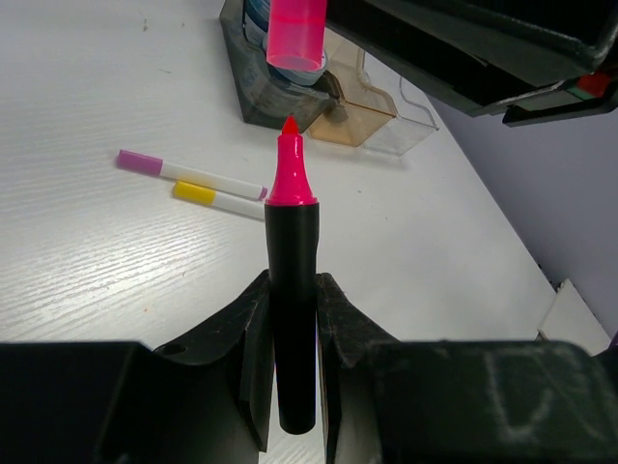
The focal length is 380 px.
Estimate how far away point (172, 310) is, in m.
0.255
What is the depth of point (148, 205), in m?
0.278
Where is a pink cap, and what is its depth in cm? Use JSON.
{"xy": [296, 23], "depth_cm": 9.9}
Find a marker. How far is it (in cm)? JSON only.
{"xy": [293, 208], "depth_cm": 11.0}
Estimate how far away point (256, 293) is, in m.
0.116
